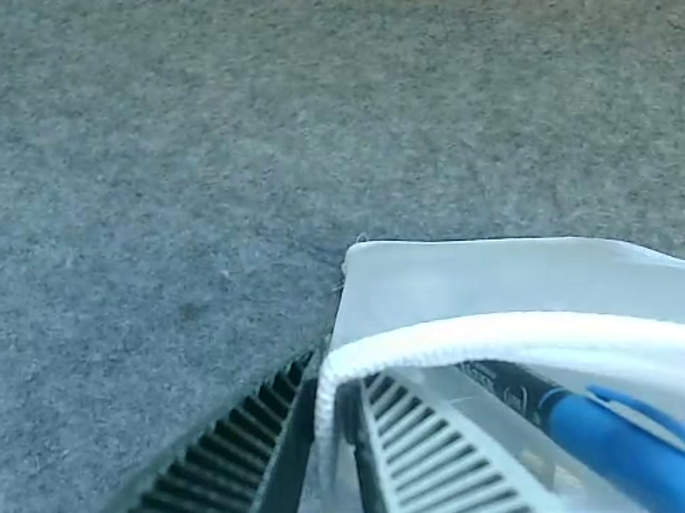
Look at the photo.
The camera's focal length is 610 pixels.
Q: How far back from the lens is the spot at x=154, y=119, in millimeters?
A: About 373 mm.
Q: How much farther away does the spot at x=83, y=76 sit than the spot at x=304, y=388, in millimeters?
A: About 271 mm.
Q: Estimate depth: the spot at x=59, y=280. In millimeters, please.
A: About 320 mm.
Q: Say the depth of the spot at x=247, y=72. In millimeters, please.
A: About 387 mm.
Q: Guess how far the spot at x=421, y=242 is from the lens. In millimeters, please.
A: About 320 mm.
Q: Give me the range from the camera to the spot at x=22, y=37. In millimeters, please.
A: About 418 mm.
